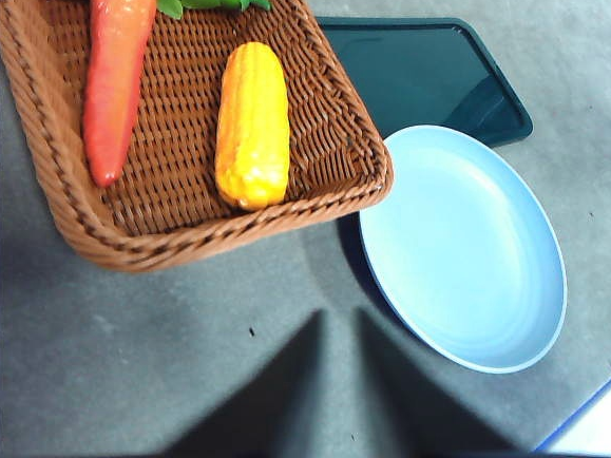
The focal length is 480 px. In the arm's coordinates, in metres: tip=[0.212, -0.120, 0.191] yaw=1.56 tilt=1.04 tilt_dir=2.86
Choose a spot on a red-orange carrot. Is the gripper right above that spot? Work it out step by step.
Red-orange carrot: at (123, 3)
Spot straight below the gripper: (212, 439)
Error right in the picture ≈ -0.101 m
Error up in the picture ≈ 0.223 m
Picture right, in the arm's axes = (cos(yaw), sin(yaw)) = (cos(1.56), sin(1.56)) = (0.011, 1.000)
Picture up, in the arm's axes = (-sin(yaw), cos(yaw)) = (-1.000, 0.011)
Move = error right × picture right + error up × picture up = -0.101 × (0.011, 1.000) + 0.223 × (-1.000, 0.011) = (-0.224, -0.099) m
Target = tip + move = (0.212, -0.120) + (-0.224, -0.099) = (-0.012, -0.219) m
Length of the move = √((-0.224)² + (-0.099)²) = 0.245 m
Lined up (within 0.02 m)? 0.245 ≥ 0.02, so no
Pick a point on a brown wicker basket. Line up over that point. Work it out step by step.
Brown wicker basket: at (163, 217)
Spot straight below the gripper: (212, 439)
Error right in the picture ≈ -0.050 m
Error up in the picture ≈ 0.111 m
Picture right, in the arm's axes = (cos(yaw), sin(yaw)) = (cos(1.56), sin(1.56)) = (0.011, 1.000)
Picture up, in the arm's axes = (-sin(yaw), cos(yaw)) = (-1.000, 0.011)
Move = error right × picture right + error up × picture up = -0.050 × (0.011, 1.000) + 0.111 × (-1.000, 0.011) = (-0.112, -0.049) m
Target = tip + move = (0.212, -0.120) + (-0.112, -0.049) = (0.100, -0.169) m
Length of the move = √((-0.112)² + (-0.049)²) = 0.122 m
Lined up before the move (within 0.02 m)? 0.122 ≥ 0.02, so no
